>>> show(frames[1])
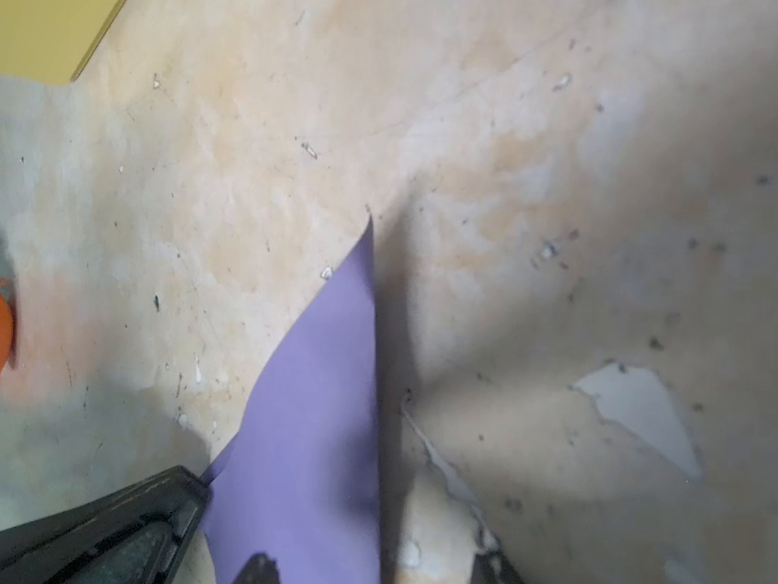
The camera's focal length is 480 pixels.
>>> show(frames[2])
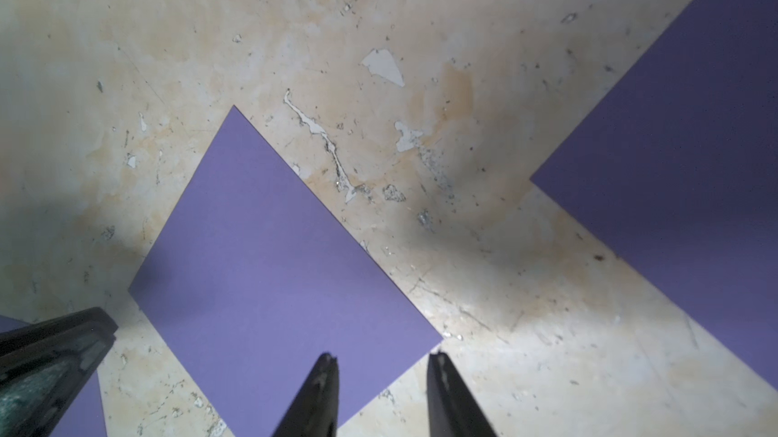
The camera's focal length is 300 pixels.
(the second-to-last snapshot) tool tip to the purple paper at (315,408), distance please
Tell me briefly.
My estimate: 4.2cm.
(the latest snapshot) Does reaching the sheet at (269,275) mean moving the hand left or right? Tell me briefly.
Left!
